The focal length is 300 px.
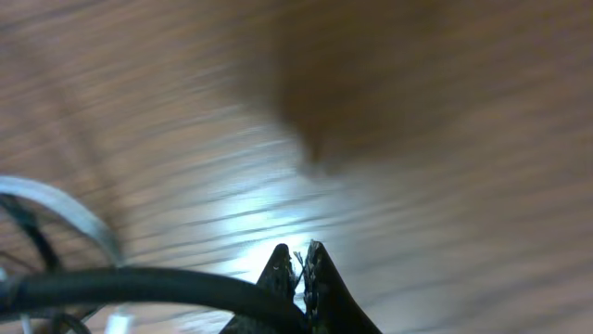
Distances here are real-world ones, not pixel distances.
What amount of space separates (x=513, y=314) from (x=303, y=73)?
14.2cm

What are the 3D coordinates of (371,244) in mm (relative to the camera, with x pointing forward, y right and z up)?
(129, 33, -34)

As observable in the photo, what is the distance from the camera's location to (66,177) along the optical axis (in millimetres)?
133

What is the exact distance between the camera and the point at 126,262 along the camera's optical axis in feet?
0.477

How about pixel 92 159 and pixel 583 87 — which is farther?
pixel 92 159

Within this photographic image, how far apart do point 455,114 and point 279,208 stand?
7.6 centimetres

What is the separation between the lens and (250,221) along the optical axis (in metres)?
0.131

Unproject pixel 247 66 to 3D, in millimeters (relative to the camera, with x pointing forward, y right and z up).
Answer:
(109, -17, 36)

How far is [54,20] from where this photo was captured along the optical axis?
110 millimetres

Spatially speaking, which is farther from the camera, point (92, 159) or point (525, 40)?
point (92, 159)

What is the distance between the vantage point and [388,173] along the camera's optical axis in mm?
118

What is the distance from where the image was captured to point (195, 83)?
0.371 feet

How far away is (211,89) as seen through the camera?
0.113m

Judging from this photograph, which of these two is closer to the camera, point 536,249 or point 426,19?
point 426,19

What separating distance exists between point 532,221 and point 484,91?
0.190ft

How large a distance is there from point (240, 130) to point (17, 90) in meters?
0.093

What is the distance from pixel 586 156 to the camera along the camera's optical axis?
108 mm
